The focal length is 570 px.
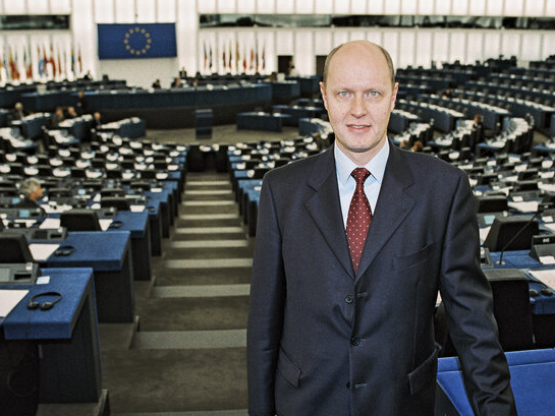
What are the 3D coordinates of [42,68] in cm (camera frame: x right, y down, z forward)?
(-1143, -678, 2746)

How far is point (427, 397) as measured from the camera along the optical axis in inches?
75.8

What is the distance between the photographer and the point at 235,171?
12776 millimetres

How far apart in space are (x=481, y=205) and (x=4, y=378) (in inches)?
191

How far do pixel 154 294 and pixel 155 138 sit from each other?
15.9 meters

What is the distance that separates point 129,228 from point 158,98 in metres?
18.0

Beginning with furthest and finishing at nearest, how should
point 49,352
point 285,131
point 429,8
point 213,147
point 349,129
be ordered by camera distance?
point 429,8 → point 285,131 → point 213,147 → point 49,352 → point 349,129

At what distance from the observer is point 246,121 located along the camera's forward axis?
23.4 metres

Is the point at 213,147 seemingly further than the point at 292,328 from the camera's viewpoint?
Yes

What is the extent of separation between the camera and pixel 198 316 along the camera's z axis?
601cm

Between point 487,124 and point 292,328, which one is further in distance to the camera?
point 487,124

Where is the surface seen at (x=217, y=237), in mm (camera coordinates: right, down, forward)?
(-1068, 523, 10117)

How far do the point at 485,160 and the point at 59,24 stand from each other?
24.1m

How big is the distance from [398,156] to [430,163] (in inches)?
4.0

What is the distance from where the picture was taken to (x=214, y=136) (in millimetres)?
22077

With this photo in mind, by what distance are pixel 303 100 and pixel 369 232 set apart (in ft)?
77.8

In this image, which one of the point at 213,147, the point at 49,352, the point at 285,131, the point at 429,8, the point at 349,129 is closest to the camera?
the point at 349,129

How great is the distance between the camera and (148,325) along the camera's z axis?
583cm

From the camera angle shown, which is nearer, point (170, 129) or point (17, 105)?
point (17, 105)

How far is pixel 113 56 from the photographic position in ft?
94.3

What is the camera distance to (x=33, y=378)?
3.55 m

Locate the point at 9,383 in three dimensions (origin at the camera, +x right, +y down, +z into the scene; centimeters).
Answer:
(-153, 101, 326)

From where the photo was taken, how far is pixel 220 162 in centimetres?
1808
